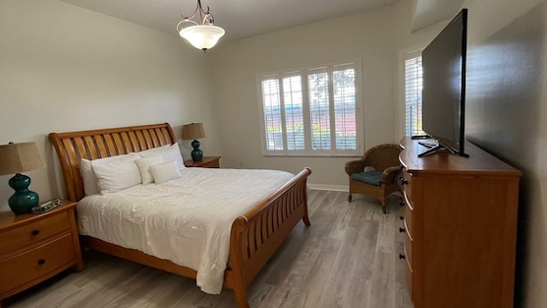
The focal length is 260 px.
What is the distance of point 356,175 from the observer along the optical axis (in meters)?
3.72

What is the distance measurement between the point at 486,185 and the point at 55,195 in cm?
380

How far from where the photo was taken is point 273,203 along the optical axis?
2.32 metres

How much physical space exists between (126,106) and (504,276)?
163 inches

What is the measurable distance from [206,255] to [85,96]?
2.58 m

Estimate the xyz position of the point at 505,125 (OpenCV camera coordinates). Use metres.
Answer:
(1.48, -0.18, 1.65)

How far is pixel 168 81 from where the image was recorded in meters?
4.14

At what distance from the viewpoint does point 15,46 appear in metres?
2.47

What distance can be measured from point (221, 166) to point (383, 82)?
343cm

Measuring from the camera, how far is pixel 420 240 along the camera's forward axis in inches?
61.1

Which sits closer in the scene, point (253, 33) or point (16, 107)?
point (16, 107)

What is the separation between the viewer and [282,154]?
488cm

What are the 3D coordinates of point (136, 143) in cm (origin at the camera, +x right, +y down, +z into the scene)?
(-189, -15, 351)

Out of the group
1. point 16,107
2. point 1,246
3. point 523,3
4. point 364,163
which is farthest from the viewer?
point 364,163

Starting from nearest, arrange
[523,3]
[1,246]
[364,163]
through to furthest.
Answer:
1. [523,3]
2. [1,246]
3. [364,163]

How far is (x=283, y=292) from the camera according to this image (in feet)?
6.94

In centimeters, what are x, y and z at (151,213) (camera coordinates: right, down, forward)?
(-105, 50, 221)

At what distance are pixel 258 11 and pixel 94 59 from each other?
2.21 meters

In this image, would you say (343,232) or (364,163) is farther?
(364,163)

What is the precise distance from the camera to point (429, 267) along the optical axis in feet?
5.10

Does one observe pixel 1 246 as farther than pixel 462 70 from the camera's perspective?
Yes

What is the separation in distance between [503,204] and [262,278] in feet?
5.94

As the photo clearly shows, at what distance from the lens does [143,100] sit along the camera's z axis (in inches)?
148
